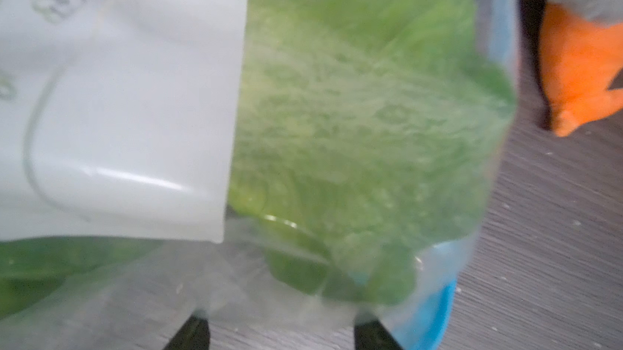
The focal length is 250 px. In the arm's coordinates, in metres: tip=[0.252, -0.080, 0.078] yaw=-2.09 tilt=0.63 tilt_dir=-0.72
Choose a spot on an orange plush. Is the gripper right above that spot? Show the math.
Orange plush: at (571, 76)
Where the gripper would land: (262, 284)
Offset right in the image ~ 0.209 m
Offset up in the image ~ 0.129 m
Image right, in the arm's axes = (cos(yaw), sin(yaw)) = (cos(-2.09), sin(-2.09)) = (-0.496, -0.868)
Image up, in the arm's axes = (-sin(yaw), cos(yaw)) = (0.868, -0.496)
Move = offset right * image right + offset up * image up = 0.209 * (-0.496, -0.868) + 0.129 * (0.868, -0.496) = (0.008, -0.245) m
New position = tip + move = (0.252, -0.080) + (0.008, -0.245) = (0.260, -0.325) m
Distance to move = sqrt(0.008**2 + (-0.245)**2) = 0.245 m
Lined up (within 0.02 m)? 0.245 >= 0.02, so no
